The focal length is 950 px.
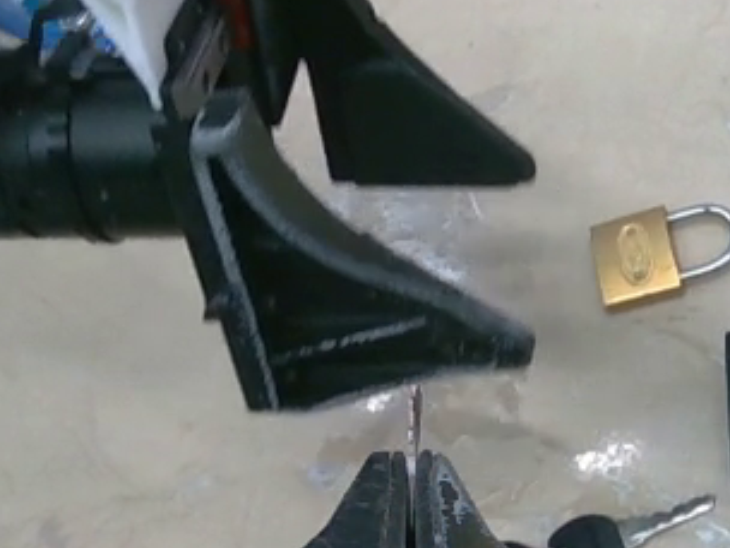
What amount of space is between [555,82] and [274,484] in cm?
22.3

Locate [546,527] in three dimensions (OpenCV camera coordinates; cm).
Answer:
(7.0, 9.8, 35.4)

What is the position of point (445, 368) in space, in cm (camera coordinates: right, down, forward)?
(2.5, 2.9, 28.5)

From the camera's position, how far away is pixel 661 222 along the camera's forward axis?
36.8cm

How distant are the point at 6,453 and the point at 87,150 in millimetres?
297

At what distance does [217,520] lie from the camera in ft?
1.422

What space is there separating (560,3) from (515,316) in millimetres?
157

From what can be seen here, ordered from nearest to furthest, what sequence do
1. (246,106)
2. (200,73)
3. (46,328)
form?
(246,106) < (200,73) < (46,328)

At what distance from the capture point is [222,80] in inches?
11.10

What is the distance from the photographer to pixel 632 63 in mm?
418

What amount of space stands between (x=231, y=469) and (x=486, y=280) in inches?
5.82

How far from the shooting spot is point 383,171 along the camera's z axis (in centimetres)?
35.7

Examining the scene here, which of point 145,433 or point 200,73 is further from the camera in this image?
point 145,433

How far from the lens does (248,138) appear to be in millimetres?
229

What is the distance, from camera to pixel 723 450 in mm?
333

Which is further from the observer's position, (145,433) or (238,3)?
(145,433)

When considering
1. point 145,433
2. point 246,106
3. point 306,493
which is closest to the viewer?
point 246,106

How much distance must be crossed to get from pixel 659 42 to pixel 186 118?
0.248 meters

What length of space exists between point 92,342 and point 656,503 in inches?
12.51

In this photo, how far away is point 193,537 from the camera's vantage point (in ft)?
1.431

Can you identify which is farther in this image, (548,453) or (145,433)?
(145,433)

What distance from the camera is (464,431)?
38.9 centimetres

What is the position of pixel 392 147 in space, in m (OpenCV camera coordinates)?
(0.010, -0.045, 0.350)
